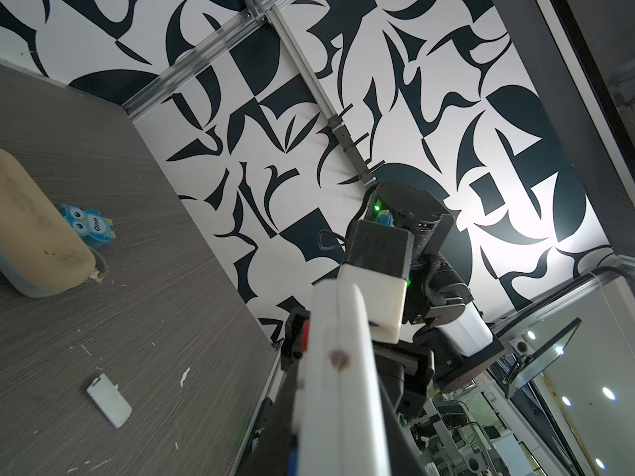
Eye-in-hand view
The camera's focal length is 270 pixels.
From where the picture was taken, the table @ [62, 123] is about 489 mm away.
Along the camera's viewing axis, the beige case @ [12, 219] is 307 mm out.
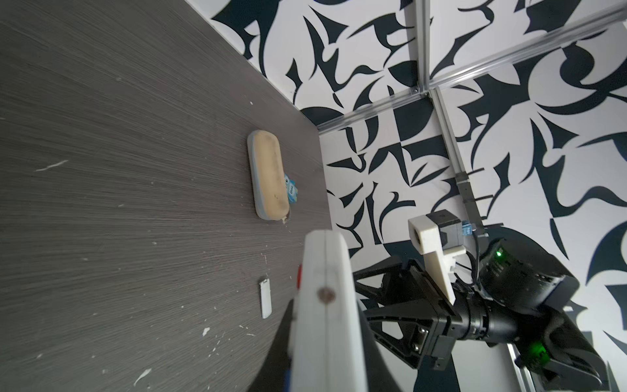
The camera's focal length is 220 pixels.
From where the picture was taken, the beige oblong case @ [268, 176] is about 440 mm away.
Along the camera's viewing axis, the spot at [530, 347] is 248 mm out.
